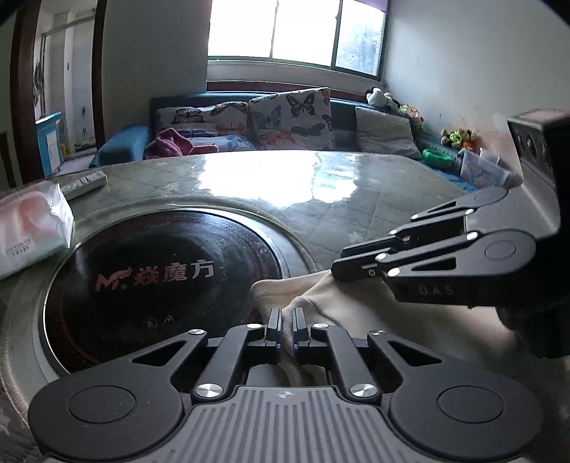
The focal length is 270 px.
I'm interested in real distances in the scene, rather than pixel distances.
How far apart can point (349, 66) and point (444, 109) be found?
4.006ft

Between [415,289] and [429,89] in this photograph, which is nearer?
[415,289]

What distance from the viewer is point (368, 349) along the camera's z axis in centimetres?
9.4

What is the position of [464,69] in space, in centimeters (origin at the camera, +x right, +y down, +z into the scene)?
(162.2, -165.1, 158.5)

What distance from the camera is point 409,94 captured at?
7.614 feet

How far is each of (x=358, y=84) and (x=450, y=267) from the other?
10.302 feet

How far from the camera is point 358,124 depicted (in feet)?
6.47

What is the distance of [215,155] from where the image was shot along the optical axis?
0.49 m

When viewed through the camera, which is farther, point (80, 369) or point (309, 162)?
point (309, 162)

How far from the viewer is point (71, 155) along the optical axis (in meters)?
2.66

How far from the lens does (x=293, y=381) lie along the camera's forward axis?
14.2 cm

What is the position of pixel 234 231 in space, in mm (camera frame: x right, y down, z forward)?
(-57, -20, 286)

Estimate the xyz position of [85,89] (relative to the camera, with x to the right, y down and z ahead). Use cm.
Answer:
(-291.6, -232.6, 245.7)

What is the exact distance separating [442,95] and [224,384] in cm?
286.6

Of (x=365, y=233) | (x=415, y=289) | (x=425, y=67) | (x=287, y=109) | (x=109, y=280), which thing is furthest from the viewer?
(x=425, y=67)

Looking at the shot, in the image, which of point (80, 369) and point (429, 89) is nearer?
point (80, 369)

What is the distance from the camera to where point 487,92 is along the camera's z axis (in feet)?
4.82

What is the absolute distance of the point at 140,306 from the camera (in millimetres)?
190

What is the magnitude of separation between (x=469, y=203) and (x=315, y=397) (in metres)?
0.18

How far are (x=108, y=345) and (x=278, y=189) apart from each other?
11.73 inches

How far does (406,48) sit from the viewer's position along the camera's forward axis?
2.10 metres

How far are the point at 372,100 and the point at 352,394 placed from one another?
258.2cm

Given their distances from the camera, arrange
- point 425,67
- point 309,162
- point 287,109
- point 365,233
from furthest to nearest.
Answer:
point 425,67, point 287,109, point 309,162, point 365,233
